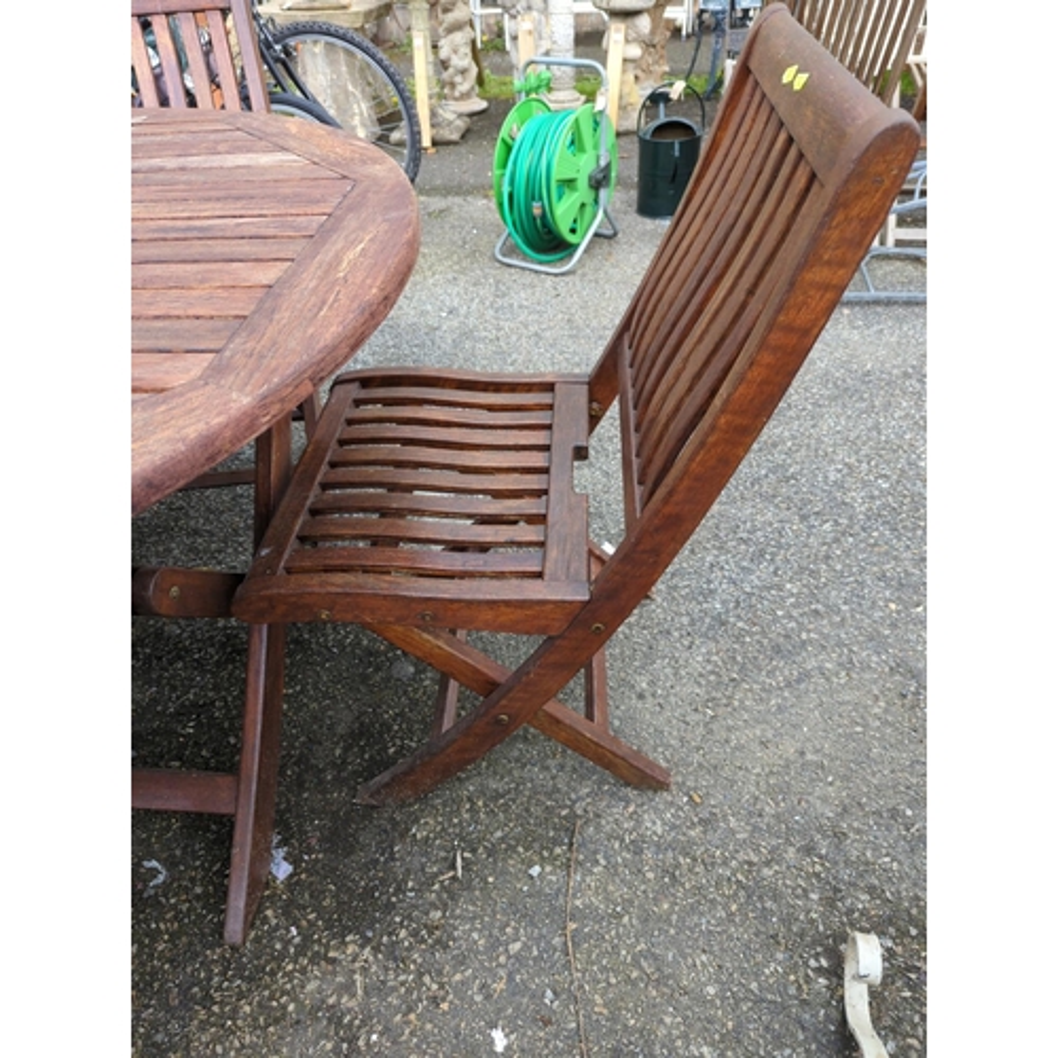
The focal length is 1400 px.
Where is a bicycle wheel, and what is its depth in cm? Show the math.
Location: (354, 87)
Endpoints: (290, 24), (420, 153)
Size in pixels = sqrt((420 - 290)^2 + (153 - 24)^2) = 183 px
Physical size ≈ 58.8 cm
Distance from the camera = focal length * physical size / size in pixels = 1400 * 58.8 / 183 = 449.8 cm
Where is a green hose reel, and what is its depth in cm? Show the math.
Location: (553, 174)
Endpoints: (546, 271), (561, 60)
Size in pixels = sqrt((561 - 546)^2 + (271 - 60)^2) = 212 px
Physical size ≈ 52.4 cm
Distance from the camera = focal length * physical size / size in pixels = 1400 * 52.4 / 212 = 346.0 cm
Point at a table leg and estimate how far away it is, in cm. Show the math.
Location: (257, 705)
Endpoints: (227, 942), (269, 430)
Size in pixels = sqrt((269 - 227)^2 + (942 - 430)^2) = 514 px
Physical size ≈ 65.4 cm
Distance from the camera = focal length * physical size / size in pixels = 1400 * 65.4 / 514 = 178.1 cm
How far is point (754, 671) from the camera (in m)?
2.15
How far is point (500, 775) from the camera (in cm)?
196.8
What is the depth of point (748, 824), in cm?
189.6
